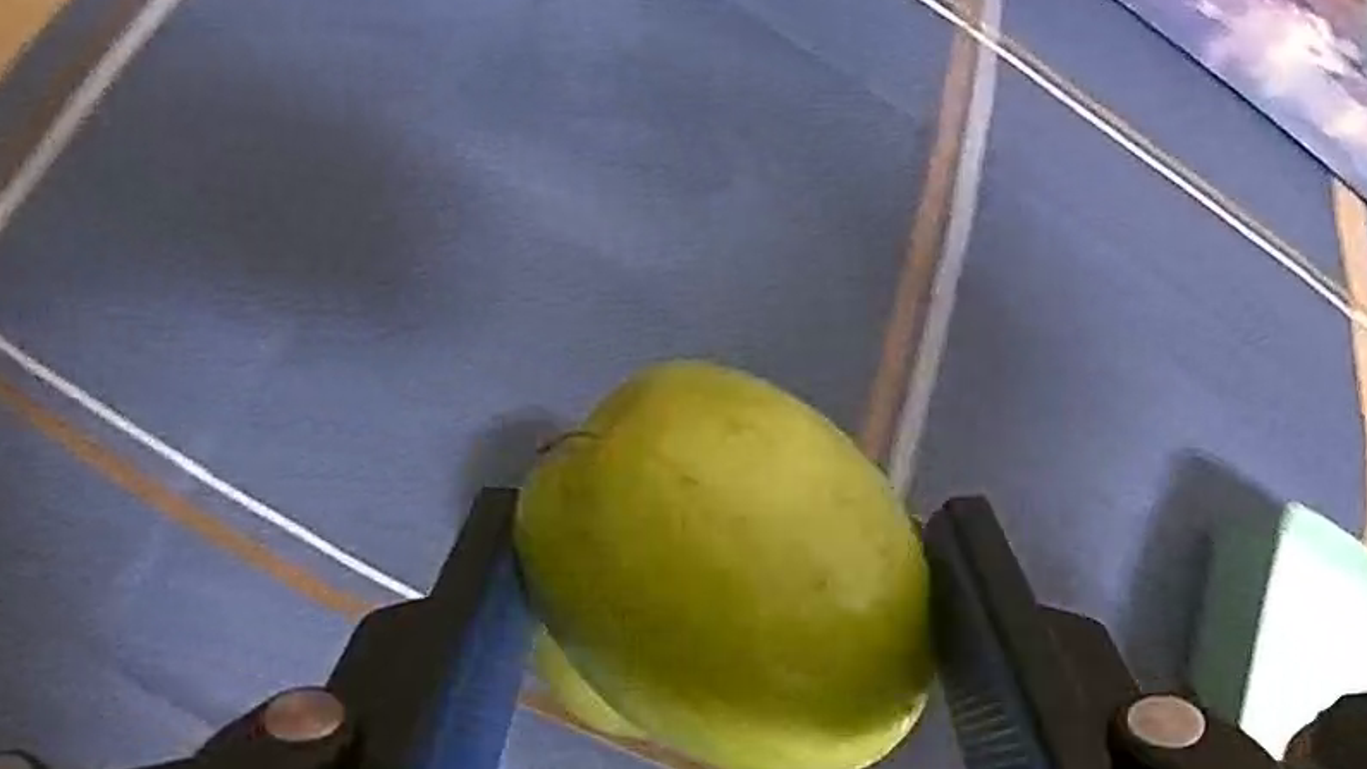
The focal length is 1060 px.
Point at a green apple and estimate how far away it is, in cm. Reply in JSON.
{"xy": [724, 577], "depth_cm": 9.2}
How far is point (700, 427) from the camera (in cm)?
9.9
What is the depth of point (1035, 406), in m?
0.269
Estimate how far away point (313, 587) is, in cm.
17.7
